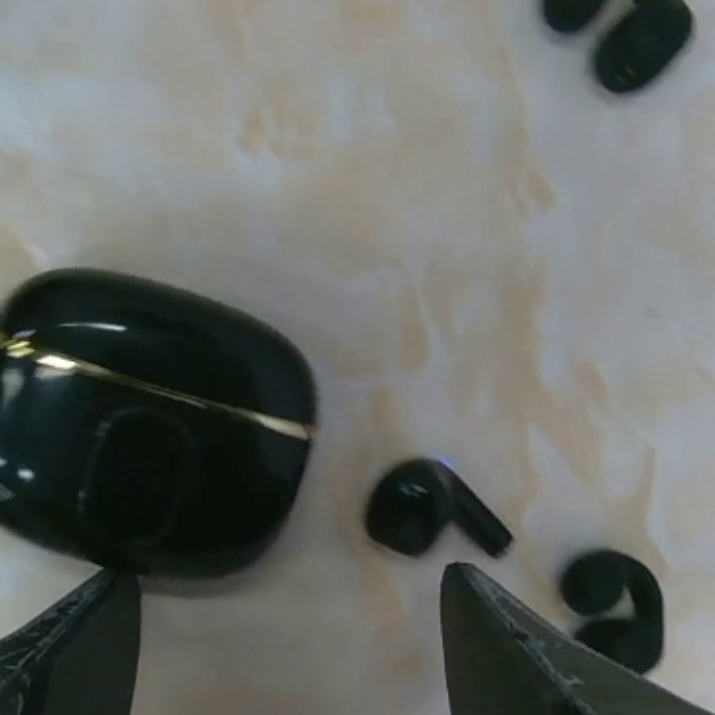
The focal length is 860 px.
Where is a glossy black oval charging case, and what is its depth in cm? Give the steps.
Location: (141, 419)
Endpoints: (98, 562), (179, 291)
Size in the image = sqrt((179 - 98)^2 + (562 - 291)^2) = 283 px
Physical size: about 4.3 cm
Depth = focal length * physical size / size in the image = 860 * 4.3 / 283 = 13.1 cm
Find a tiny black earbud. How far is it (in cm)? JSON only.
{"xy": [425, 498], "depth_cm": 15.3}
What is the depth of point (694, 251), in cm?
16.7
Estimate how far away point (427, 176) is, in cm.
15.2
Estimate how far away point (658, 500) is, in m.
0.17
